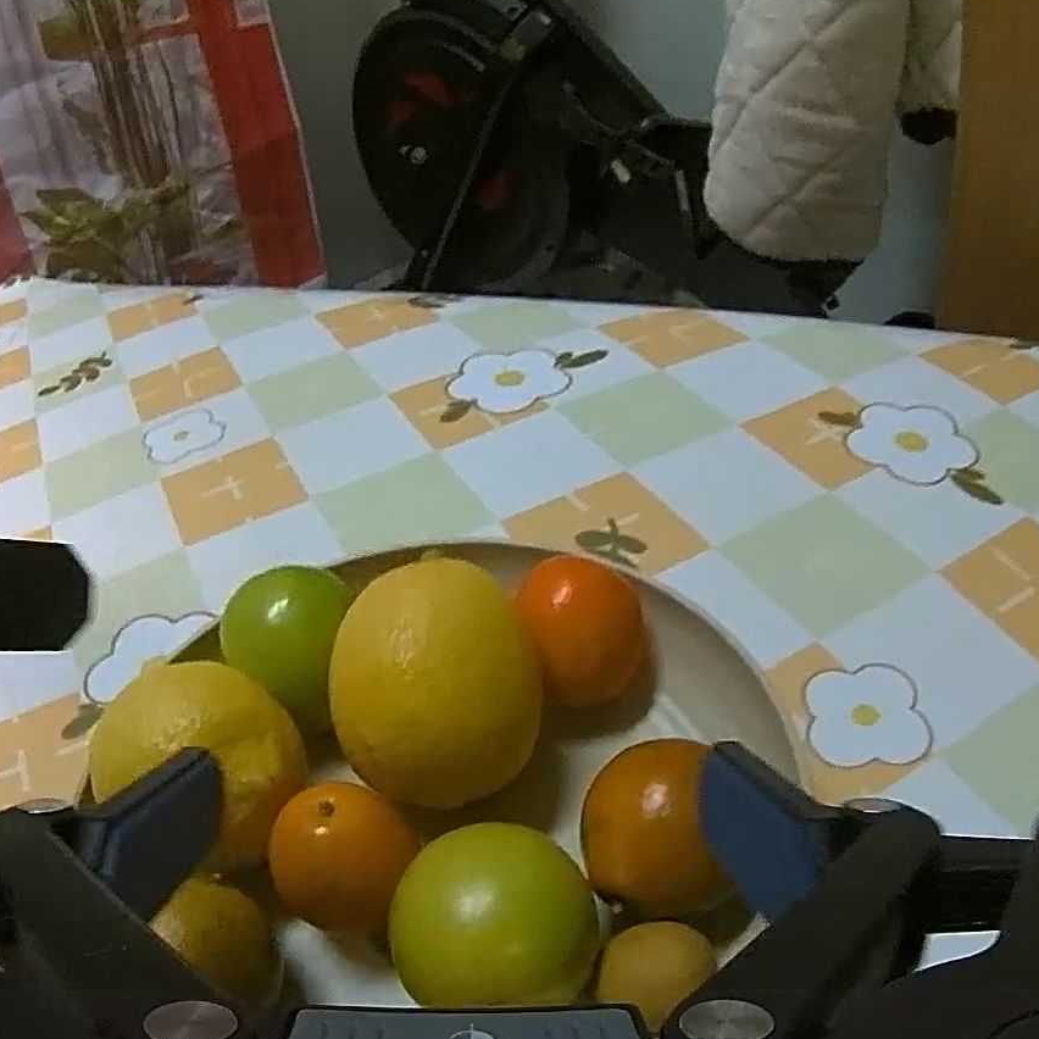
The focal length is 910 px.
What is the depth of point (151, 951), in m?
0.07
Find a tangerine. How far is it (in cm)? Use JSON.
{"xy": [582, 628], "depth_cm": 24.0}
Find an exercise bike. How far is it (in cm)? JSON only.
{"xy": [503, 95], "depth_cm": 108.4}
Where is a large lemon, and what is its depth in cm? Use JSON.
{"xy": [437, 681], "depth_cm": 20.9}
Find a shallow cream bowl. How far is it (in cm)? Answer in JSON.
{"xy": [727, 666], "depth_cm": 23.8}
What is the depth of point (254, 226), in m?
1.11
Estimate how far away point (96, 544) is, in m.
0.36
